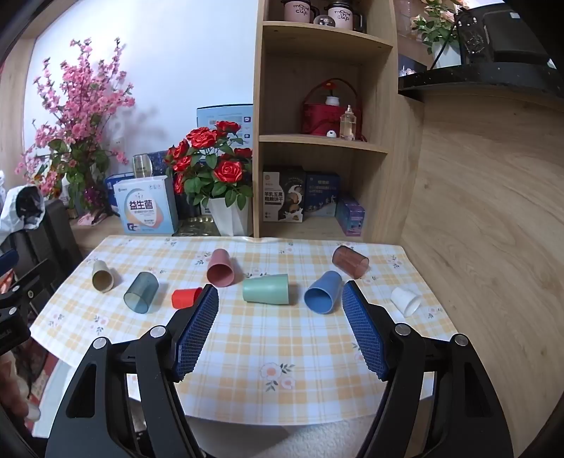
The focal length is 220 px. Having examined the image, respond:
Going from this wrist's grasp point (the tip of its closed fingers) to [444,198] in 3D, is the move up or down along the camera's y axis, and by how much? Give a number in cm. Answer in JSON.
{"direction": "up", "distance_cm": 13.8}

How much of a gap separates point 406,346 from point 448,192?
1.973 feet

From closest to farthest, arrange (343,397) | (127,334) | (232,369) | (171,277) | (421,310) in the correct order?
(343,397)
(232,369)
(127,334)
(421,310)
(171,277)

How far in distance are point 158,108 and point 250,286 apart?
0.960 metres

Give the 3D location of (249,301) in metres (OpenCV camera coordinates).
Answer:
(-0.068, 0.157, 0.489)

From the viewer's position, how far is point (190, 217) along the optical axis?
37.26 inches

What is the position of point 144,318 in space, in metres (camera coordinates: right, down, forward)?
(-0.316, 0.199, 0.416)

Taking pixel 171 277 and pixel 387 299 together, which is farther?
pixel 171 277

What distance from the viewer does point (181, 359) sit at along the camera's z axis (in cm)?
6.5

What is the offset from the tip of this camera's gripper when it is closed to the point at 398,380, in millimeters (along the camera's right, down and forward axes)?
(37, 10, -79)

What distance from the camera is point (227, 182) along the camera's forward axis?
2.018 feet

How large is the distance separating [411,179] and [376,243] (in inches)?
10.60

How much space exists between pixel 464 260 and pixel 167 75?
4.382 feet

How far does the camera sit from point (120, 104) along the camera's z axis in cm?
63.8

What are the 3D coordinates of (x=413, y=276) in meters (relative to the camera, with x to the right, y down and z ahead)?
(0.429, 0.133, 0.587)

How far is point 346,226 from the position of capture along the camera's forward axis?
84.6cm

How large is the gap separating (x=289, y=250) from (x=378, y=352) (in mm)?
634

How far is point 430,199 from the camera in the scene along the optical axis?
55.0 centimetres

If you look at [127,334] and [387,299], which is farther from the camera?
[387,299]

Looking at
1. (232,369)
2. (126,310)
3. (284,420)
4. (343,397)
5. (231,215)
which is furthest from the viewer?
(231,215)

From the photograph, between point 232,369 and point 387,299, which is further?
point 387,299

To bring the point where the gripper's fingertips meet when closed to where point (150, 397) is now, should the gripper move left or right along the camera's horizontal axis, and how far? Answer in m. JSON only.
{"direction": "left", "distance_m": 0.039}

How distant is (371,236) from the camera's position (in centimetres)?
74.9

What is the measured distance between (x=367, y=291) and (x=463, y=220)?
1.066 ft

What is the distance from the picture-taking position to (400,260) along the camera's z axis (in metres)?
0.662

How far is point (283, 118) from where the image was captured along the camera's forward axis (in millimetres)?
846

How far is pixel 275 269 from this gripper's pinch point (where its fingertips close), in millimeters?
491
